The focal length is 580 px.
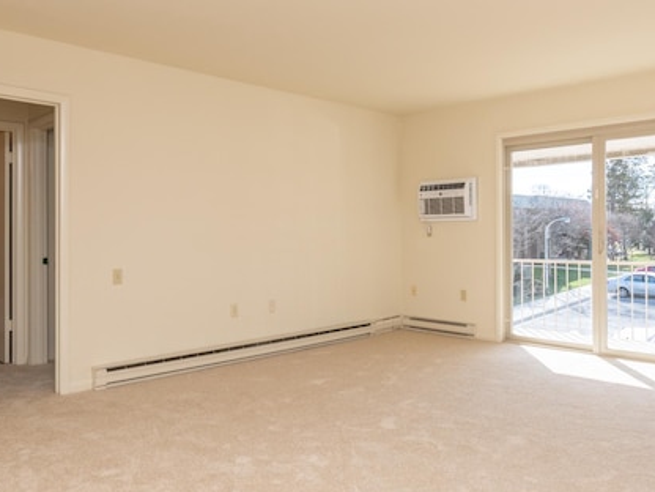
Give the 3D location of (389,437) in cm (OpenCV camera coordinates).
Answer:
(32, 99, 300)

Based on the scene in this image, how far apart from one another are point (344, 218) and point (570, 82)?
2.36m

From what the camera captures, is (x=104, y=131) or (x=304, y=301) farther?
(x=304, y=301)

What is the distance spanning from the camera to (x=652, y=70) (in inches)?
175

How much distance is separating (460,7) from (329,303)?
124 inches

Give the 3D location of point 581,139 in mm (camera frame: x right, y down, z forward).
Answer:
(2239, -936, 5042)

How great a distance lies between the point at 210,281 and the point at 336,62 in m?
1.96

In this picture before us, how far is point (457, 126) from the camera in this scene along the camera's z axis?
575 cm

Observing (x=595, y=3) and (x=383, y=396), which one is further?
(x=383, y=396)

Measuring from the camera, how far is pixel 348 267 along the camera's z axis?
5.78 metres

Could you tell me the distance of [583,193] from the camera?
5.08m

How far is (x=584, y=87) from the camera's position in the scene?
4867 millimetres

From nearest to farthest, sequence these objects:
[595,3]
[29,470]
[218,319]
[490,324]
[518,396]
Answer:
[29,470] < [595,3] < [518,396] < [218,319] < [490,324]

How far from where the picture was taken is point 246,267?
16.0ft

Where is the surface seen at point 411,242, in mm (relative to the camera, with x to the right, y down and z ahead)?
(911, -44, 6222)

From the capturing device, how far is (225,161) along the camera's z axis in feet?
15.4

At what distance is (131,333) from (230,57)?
210cm

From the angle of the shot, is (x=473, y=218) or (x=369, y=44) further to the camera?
(x=473, y=218)

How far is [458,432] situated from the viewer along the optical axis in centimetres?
307

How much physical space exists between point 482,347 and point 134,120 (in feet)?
11.6

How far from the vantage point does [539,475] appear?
2.53 m

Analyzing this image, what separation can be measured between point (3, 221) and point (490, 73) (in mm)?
4173

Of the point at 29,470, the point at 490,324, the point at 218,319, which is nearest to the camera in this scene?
the point at 29,470
